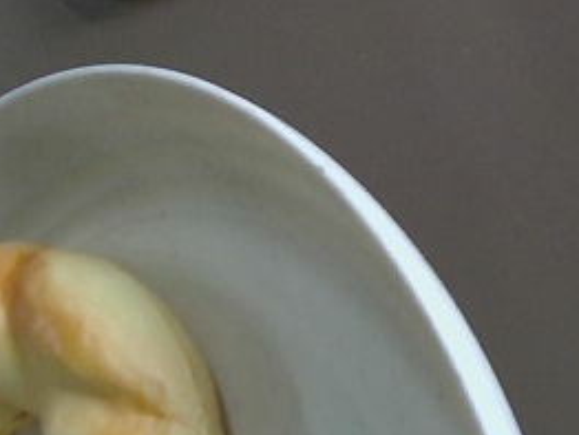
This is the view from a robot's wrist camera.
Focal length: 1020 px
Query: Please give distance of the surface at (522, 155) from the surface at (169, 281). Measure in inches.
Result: ~7.0 in.
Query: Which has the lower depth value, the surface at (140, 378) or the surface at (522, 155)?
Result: The surface at (140, 378).
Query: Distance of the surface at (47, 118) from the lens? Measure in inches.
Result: ~8.6 in.
